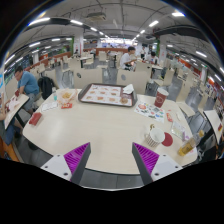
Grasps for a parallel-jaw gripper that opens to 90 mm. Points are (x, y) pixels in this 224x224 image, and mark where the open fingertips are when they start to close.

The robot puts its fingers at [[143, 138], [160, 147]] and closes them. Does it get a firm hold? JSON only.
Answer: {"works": false, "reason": "slips"}

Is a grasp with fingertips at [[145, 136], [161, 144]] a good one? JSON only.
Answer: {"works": true}

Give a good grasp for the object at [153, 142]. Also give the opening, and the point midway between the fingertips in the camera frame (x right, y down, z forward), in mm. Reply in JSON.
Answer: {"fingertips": [[146, 133], [162, 143]], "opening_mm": 90, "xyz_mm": [194, 125, 356]}

